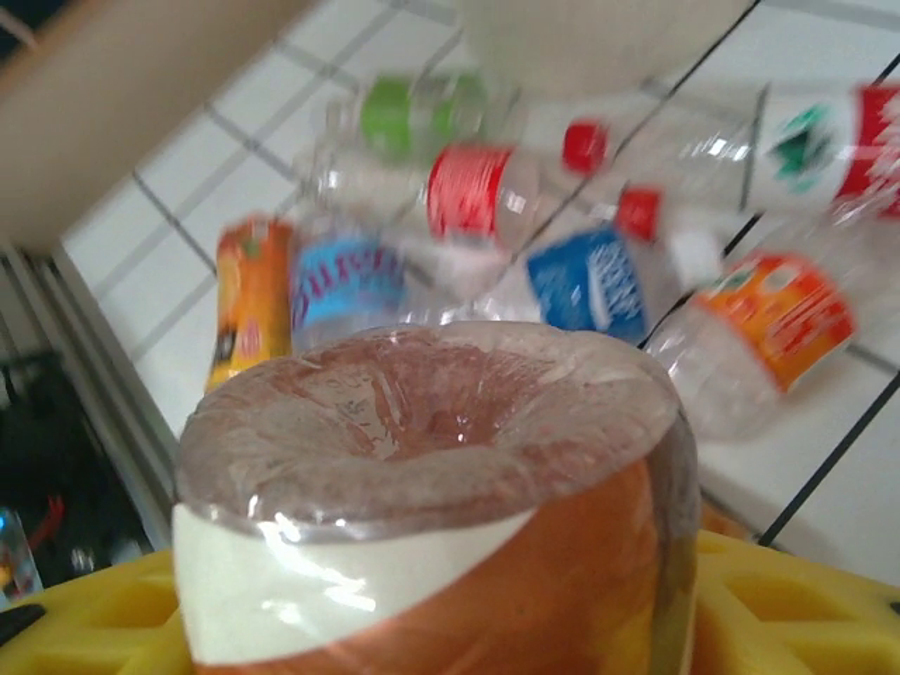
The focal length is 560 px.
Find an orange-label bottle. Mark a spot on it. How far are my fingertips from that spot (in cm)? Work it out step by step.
Where the fingertips would meet: pixel (461, 548), depth ≈ 9.3 cm
Orange-label bottle: pixel (776, 298), depth ≈ 22.9 cm
Forward = object depth - fingertip depth = 22.9 - 9.3 = 13.6 cm
Right of the fingertips ≈ 13.4 cm
Down from the fingertips ≈ -5.3 cm
Distance = √(forward² + right² + down²) = √(13.6² + 13.4² + (-5.3)²) = 19.8 cm
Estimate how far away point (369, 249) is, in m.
0.316
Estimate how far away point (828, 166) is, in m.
0.254
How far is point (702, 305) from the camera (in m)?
0.247
